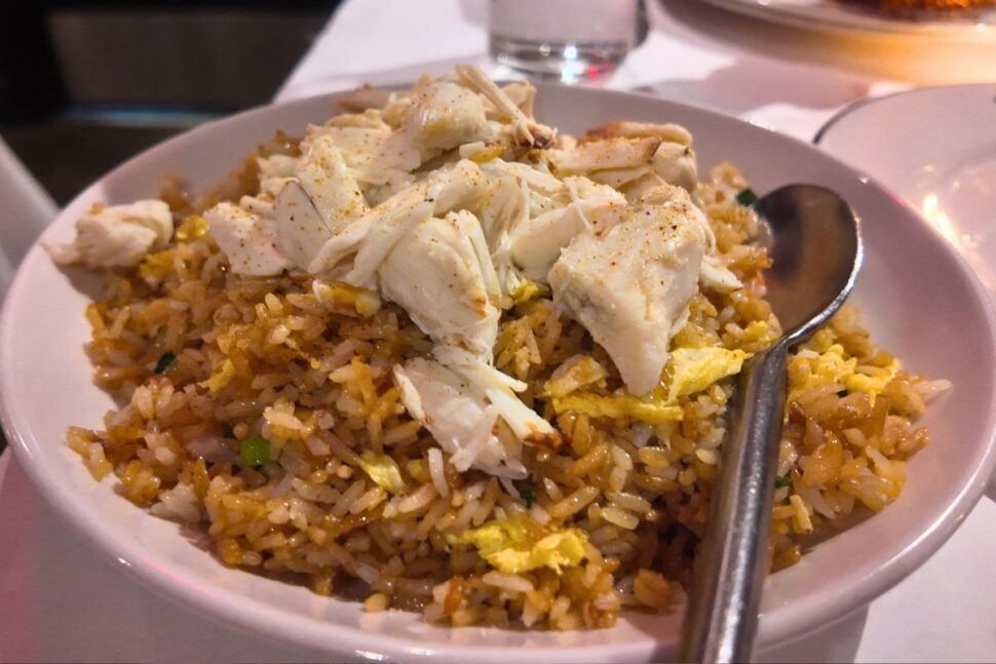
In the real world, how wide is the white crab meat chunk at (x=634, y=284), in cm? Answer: About 3.5 centimetres.
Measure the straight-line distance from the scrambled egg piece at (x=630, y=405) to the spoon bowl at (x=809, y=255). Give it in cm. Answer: 10.0 centimetres
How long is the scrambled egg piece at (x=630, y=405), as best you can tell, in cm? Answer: Roughly 4.9 centimetres.
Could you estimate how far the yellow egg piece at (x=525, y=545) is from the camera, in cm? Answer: It's 27.0 centimetres away.
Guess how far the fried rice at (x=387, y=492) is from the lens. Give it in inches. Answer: The fried rice at (x=387, y=492) sits about 11.0 inches away.
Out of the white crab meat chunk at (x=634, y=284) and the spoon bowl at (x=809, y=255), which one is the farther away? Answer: The spoon bowl is the more distant one.
